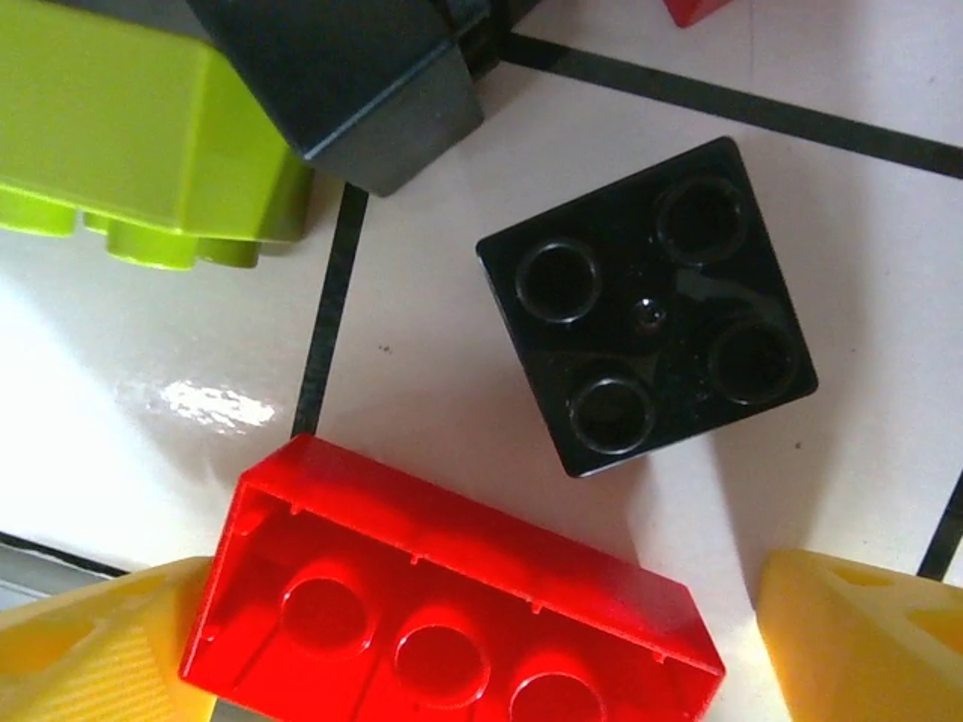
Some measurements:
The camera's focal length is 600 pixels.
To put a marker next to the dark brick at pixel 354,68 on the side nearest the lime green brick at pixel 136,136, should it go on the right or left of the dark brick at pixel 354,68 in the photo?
left
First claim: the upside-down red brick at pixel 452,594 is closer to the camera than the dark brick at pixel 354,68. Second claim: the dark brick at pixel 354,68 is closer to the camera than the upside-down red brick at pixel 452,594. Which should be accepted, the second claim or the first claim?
the second claim
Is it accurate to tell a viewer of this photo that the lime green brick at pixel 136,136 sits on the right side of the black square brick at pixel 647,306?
no
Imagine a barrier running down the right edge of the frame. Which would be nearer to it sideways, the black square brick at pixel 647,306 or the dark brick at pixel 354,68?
the black square brick
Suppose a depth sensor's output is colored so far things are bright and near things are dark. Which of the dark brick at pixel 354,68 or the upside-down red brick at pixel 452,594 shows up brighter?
the upside-down red brick
